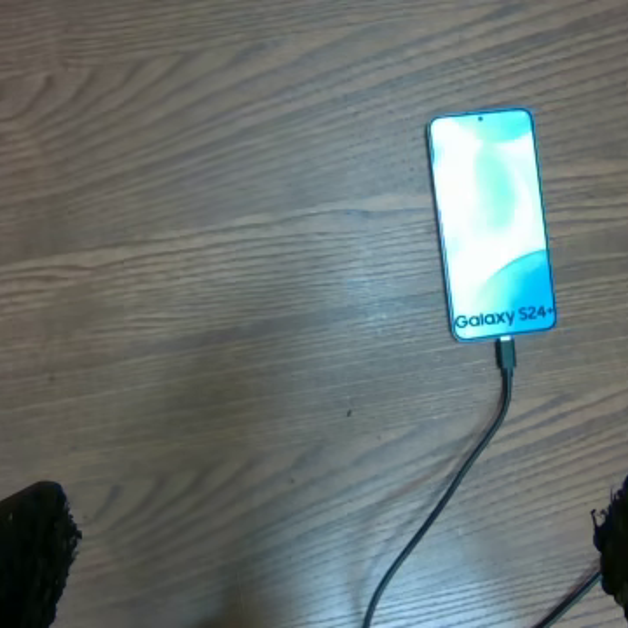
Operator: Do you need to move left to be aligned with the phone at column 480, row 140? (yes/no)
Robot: No
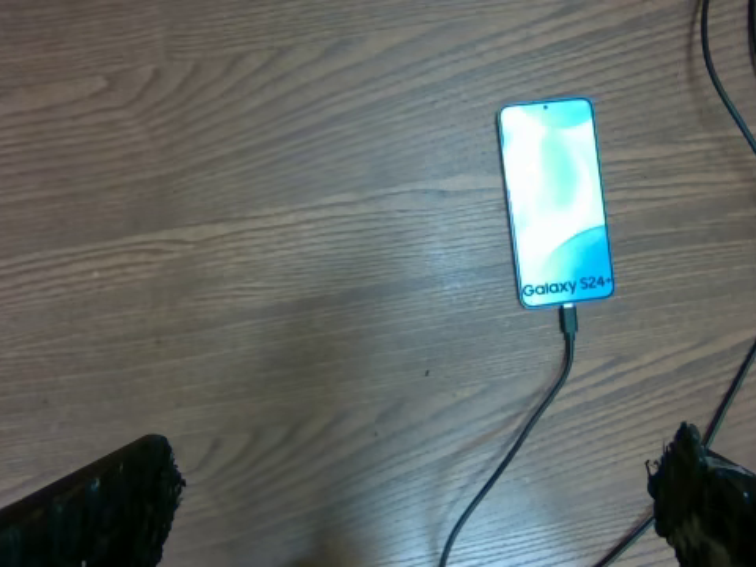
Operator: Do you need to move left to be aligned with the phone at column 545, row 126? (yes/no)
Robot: No
